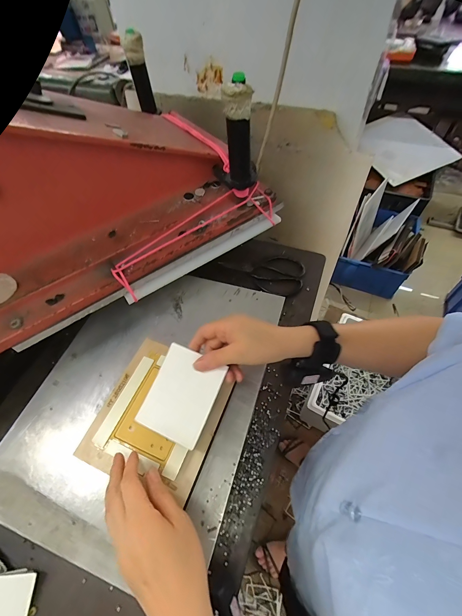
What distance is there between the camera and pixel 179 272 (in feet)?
1.523

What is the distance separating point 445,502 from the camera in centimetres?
19.1

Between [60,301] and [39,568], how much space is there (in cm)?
32.8

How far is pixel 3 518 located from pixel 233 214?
527 mm

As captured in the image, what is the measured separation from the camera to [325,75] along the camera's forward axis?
62.6 centimetres

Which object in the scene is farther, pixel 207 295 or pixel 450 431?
pixel 207 295

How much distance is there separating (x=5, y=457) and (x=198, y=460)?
0.861 feet

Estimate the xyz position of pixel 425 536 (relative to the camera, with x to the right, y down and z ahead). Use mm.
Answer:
(130, 153, 187)

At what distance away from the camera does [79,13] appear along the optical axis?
1725mm

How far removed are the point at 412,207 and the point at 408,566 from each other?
221.6 centimetres

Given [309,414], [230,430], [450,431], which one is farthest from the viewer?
[309,414]

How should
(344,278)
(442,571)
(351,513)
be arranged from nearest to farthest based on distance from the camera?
(442,571)
(351,513)
(344,278)

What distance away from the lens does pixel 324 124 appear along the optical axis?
0.578 meters

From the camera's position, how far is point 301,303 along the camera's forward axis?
1.720ft

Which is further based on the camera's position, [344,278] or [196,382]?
[344,278]

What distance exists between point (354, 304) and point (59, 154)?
178.6cm

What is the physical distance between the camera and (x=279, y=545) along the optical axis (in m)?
0.998

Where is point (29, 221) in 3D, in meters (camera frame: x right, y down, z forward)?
(-0.280, -0.120, 0.389)

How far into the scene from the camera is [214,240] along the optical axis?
1.582 feet

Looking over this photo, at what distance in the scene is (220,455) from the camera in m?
0.364

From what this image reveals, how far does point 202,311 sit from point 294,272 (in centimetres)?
20.2

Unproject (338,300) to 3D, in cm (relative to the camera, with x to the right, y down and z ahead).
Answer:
(68.9, -4.5, 179.5)

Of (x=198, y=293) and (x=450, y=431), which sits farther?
(x=198, y=293)
